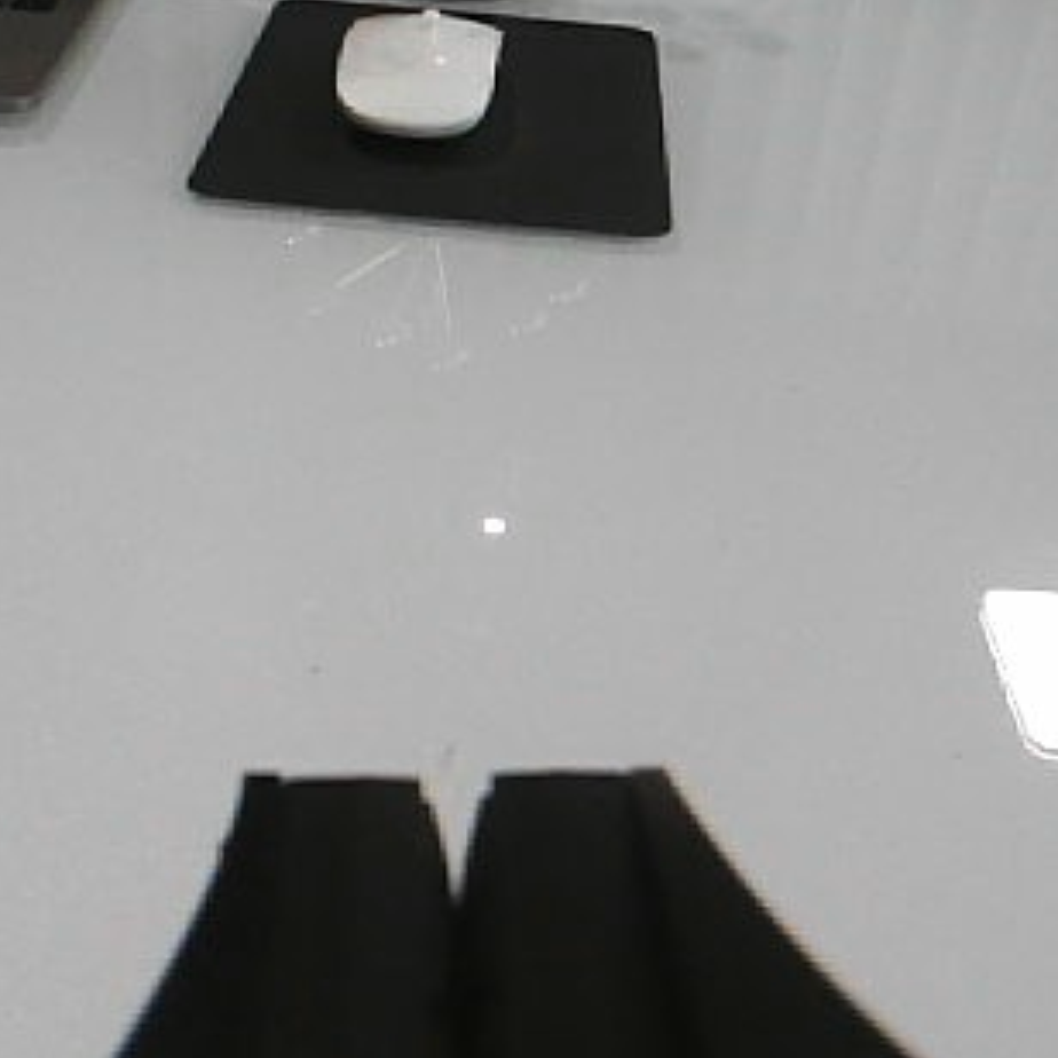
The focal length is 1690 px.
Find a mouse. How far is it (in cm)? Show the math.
Position in the image: (413, 73)
Endpoints: (338, 58), (490, 89)
Size in pixels = sqrt((490 - 338)^2 + (89 - 58)^2) = 155 px
Real size ≈ 5.7 cm
Depth = focal length * real size / size in pixels = 1690 * 5.7 / 155 = 62.1 cm
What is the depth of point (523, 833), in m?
0.106
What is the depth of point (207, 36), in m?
0.687
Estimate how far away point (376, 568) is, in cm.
39.9
